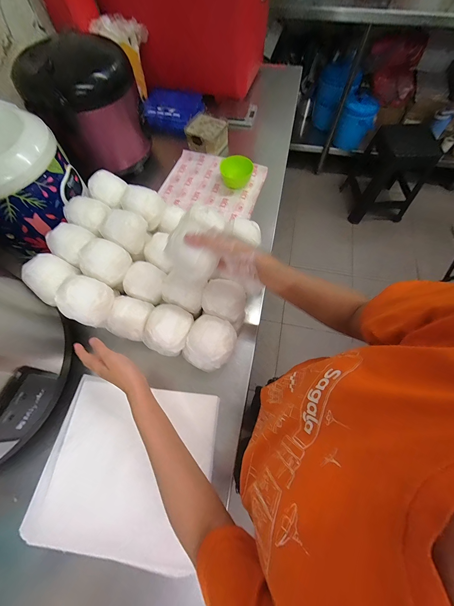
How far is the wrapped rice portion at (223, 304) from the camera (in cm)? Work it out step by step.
Endpoints: (203, 291), (245, 315)
Actual span ~ 9.5 cm
Apparent span = sqrt((245 - 203)**2 + (315 - 291)**2) = 48 px
Focal length ~ 240 px
Distance from the camera = focal length * actual span / apparent span = 240 * 9.5 / 48 = 47.5 cm
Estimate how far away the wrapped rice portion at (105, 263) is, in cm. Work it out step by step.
Endpoints: (81, 249), (126, 272)
Actual span ~ 9.6 cm
Apparent span = sqrt((126 - 81)**2 + (272 - 249)**2) = 51 px
Distance from the camera = focal length * actual span / apparent span = 240 * 9.6 / 51 = 45.2 cm
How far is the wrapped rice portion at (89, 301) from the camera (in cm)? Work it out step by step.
Endpoints: (58, 288), (109, 310)
Actual span ~ 9.8 cm
Apparent span = sqrt((109 - 58)**2 + (310 - 288)**2) = 56 px
Distance from the camera = focal length * actual span / apparent span = 240 * 9.8 / 56 = 42.0 cm
